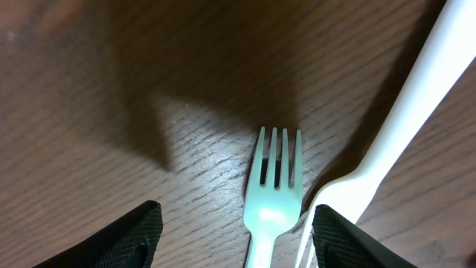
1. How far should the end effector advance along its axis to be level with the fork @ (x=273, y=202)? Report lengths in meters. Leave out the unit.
0.009
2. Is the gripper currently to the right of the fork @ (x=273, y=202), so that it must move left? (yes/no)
no
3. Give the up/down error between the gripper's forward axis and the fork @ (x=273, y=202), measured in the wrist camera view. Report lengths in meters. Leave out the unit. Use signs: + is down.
-0.002
